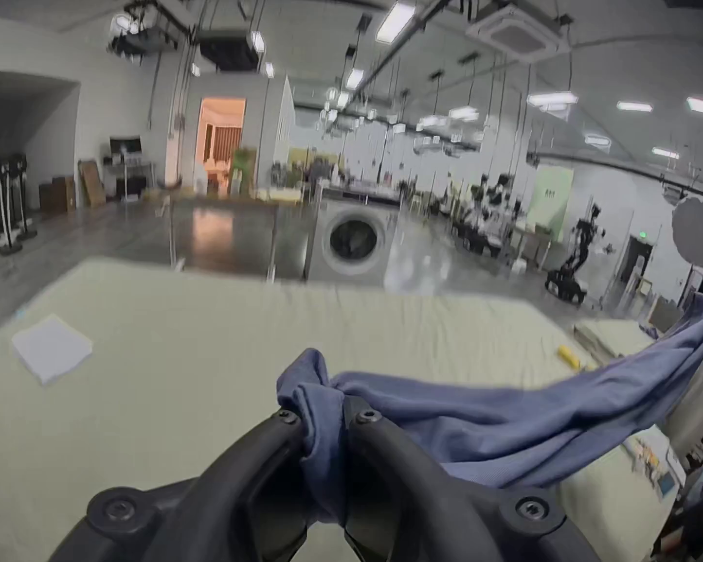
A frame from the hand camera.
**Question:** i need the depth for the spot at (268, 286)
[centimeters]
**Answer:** 87.8 centimeters

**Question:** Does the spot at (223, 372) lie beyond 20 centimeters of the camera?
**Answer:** yes

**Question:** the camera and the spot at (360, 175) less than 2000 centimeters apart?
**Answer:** yes

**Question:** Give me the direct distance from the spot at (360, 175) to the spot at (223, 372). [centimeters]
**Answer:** 780.8 centimeters

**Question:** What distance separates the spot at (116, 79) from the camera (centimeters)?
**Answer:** 294.5 centimeters

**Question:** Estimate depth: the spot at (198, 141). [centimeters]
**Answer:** 542.5 centimeters

